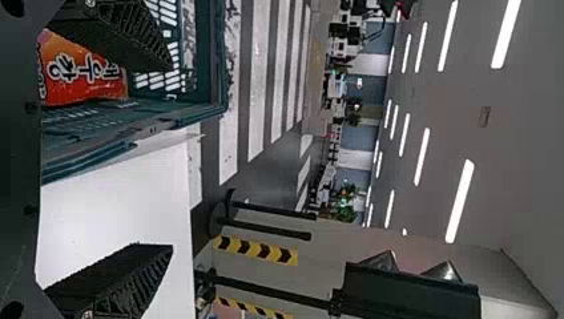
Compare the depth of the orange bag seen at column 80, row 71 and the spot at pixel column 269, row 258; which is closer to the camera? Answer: The orange bag seen at column 80, row 71
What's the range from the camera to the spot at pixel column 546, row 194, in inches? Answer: 91.8 inches
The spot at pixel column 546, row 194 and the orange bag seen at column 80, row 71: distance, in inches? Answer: 123.6 inches
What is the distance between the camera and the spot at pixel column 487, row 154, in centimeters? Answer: 336.3 centimeters
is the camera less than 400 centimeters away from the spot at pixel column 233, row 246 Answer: Yes
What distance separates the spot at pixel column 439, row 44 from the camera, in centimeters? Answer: 604.7 centimeters
